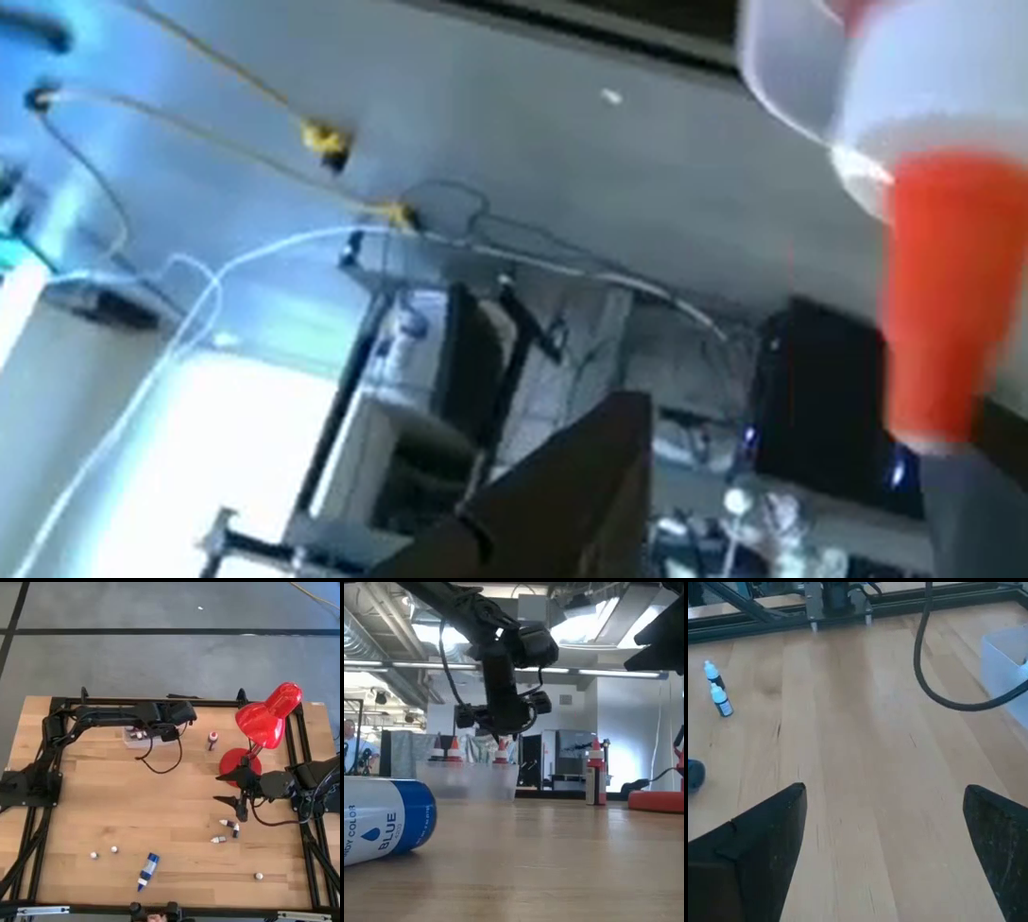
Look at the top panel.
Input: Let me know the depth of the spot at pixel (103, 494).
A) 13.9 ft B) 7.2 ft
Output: A) 13.9 ft
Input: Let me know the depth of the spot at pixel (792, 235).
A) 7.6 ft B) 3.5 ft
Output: A) 7.6 ft
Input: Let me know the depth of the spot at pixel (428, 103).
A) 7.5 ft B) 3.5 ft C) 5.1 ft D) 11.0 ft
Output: A) 7.5 ft
